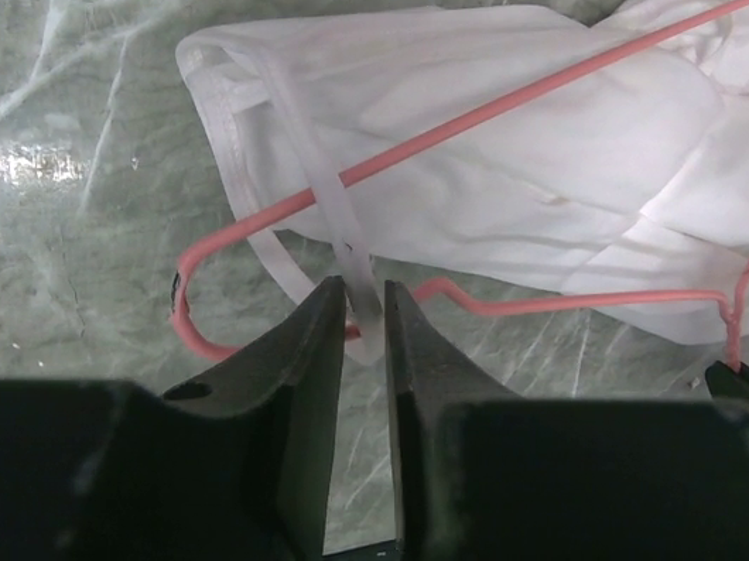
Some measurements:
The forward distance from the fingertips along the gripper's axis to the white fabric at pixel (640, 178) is 7.0 cm.
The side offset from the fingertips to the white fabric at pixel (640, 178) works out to 10.4 cm to the right.
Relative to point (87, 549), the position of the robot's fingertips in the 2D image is higher.
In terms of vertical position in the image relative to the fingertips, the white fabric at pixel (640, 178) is further up.
